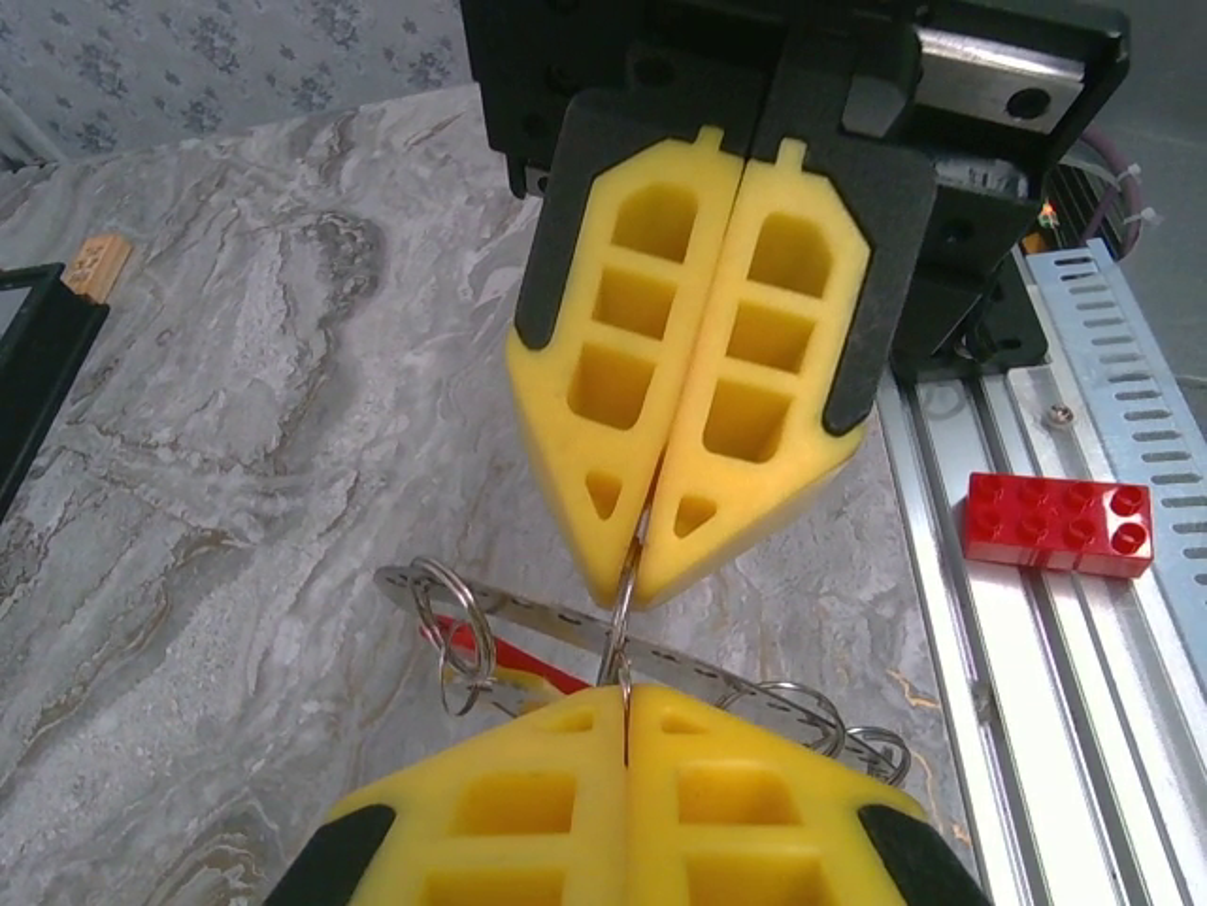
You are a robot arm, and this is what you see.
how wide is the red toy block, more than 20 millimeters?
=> yes
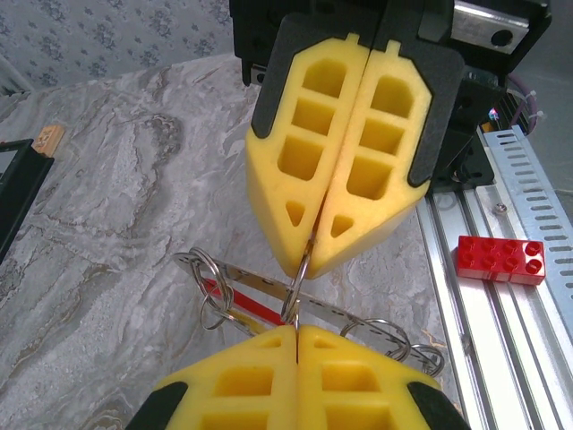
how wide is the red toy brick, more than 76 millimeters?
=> no
